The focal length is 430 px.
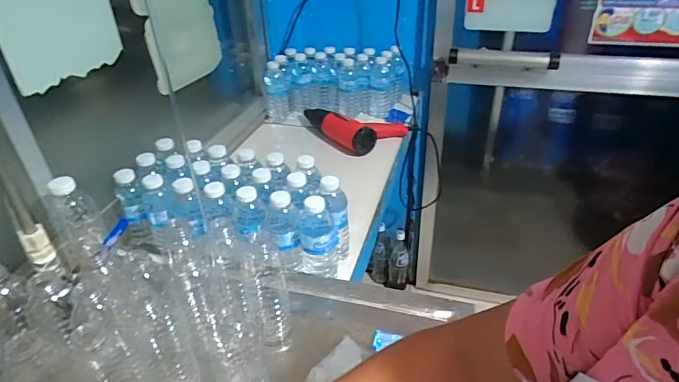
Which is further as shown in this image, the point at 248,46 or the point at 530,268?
the point at 530,268

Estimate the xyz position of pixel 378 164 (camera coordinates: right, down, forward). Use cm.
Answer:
(11.4, -7.8, 126.1)

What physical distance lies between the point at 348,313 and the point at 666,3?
3.655 feet

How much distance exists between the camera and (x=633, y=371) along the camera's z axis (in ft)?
0.768

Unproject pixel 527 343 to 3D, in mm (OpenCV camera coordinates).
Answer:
(138, 111, 316)

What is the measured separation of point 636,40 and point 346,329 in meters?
1.091

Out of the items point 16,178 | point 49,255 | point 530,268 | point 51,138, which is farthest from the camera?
point 530,268

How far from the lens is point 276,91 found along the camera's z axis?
47.94 inches

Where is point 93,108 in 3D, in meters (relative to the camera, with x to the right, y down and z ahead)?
(-0.559, -0.188, 0.991)

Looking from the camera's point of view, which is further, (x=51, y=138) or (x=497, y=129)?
(x=497, y=129)

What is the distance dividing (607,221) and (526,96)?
0.684 meters

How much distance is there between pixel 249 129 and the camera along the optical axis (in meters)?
1.296

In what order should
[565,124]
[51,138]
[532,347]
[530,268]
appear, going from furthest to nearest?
[565,124]
[530,268]
[51,138]
[532,347]

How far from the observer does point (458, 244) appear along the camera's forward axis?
1936 mm

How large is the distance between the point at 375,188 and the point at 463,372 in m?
1.004

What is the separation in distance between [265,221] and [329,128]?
470mm

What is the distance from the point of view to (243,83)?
4.191ft

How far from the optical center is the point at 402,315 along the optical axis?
2.124 feet

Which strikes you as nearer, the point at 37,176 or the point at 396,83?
the point at 37,176

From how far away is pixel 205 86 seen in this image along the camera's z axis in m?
1.260

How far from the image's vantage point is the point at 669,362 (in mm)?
216

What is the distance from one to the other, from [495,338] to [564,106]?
209.2 centimetres

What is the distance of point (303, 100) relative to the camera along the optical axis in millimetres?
1269
